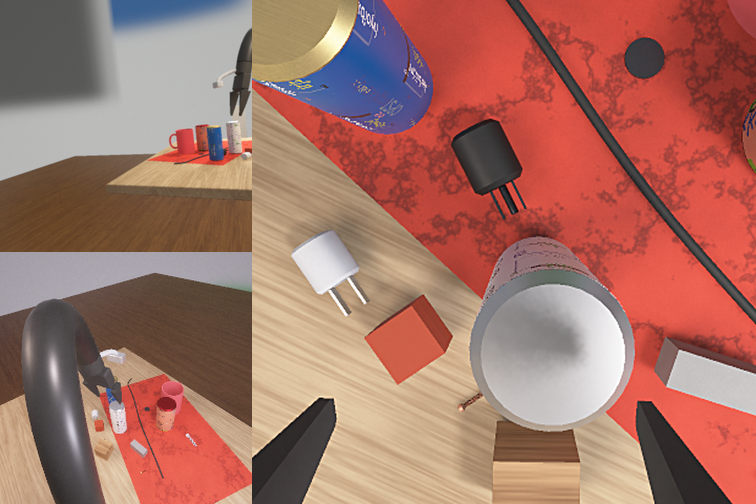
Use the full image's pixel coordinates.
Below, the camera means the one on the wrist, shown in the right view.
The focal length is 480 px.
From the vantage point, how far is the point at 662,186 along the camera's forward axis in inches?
10.85

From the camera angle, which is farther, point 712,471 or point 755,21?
point 712,471

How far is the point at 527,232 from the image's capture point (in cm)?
28.1

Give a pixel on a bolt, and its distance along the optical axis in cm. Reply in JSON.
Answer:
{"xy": [469, 402], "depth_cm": 29.1}

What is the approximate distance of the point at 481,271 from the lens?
0.285 metres

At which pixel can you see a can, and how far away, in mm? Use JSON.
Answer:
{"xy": [549, 339], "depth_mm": 151}

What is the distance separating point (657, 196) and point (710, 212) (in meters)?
0.034

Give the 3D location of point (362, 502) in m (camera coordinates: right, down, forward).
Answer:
(-0.086, 0.153, 0.304)

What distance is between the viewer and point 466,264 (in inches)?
11.21

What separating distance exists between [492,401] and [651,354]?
160 millimetres

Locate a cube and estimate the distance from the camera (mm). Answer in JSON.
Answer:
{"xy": [410, 339], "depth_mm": 259}

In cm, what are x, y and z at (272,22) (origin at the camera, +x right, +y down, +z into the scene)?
(-6.9, -6.9, 14.3)

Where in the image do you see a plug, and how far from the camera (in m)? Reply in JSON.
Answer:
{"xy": [488, 162], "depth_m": 0.247}

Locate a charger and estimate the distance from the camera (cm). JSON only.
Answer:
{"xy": [328, 266], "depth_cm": 26.4}

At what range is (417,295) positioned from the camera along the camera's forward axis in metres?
0.288

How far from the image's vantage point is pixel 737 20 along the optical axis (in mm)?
263

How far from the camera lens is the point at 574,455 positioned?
25.6cm

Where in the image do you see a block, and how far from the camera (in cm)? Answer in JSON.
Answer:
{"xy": [716, 377], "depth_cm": 26.2}

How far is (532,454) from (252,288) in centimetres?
18.8

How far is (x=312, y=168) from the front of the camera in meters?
0.282
